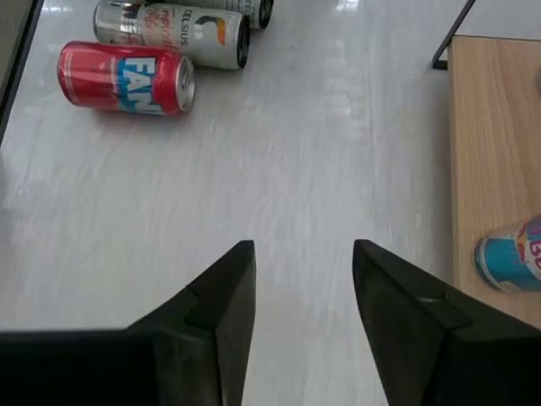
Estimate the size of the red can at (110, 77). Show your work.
Physical size ≈ 12.5 cm
Opposite edges: (58, 73), (193, 84)
Size in the image = √((193 - 58)² + (84 - 73)²) = 135 px
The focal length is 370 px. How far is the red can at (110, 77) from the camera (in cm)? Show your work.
Depth = focal length × physical size / size in the image = 370 × 12.5 / 135 = 34.3 cm
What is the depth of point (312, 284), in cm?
35.5
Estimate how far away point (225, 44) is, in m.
0.36
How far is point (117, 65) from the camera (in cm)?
34.0
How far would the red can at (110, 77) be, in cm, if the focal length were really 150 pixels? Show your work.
Depth = focal length × physical size / size in the image = 150 × 12.5 / 135 = 13.9 cm
